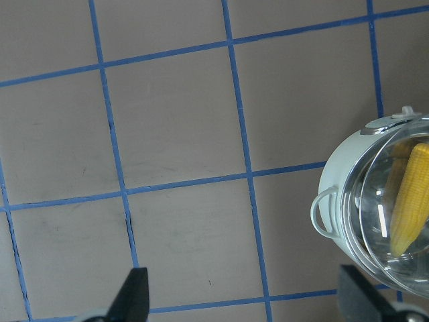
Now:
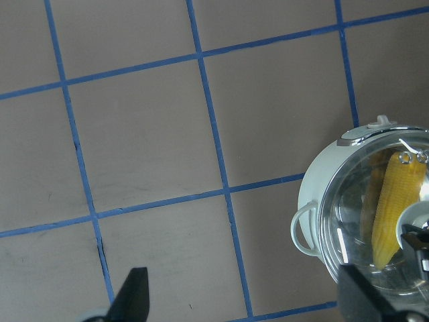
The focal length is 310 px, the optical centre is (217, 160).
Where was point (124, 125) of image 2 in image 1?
[155, 107]
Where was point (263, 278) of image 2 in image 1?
[280, 259]
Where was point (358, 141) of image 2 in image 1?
[382, 130]
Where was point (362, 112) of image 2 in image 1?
[388, 103]
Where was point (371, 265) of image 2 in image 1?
[387, 253]
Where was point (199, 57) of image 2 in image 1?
[229, 44]
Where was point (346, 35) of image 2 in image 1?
[376, 27]
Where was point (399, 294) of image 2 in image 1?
[415, 280]
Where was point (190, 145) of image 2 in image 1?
[216, 129]
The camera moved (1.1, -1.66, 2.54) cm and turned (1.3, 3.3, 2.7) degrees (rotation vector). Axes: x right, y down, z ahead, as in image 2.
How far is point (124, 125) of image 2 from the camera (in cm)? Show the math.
In image 1: (155, 107)
Lens distortion: small
With the camera's turn undone = (155, 107) rotated by (-1.3, -3.3, -2.7) degrees = (134, 117)
Disparity in x = 134 - 124 = 10 px
Pixels from centre = 134 - 217 = -83 px
Depth = (focal length × move right - pixels from centre × move ahead) / disparity = (310 × 1.1 - (-83) × 2.54) / 10 = (341 - (-210.82)) / 10 = 551.82 / 10 = 55.2 cm
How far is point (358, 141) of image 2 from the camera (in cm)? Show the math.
In image 1: (382, 130)
Lens distortion: small
With the camera's turn undone = (382, 130) rotated by (-1.3, -3.3, -2.7) degrees = (358, 131)
Disparity in y = 131 - 141 = -10 px
Pixels from centre = 131 - 160 = -29 px
Depth = (focal length × move down - pixels from centre × move ahead) / disparity = (310 × (-1.66) - (-29) × 2.54) / (-10) = (-514.6 - (-73.66)) / (-10) = -440.94 / (-10) = 44.1 cm
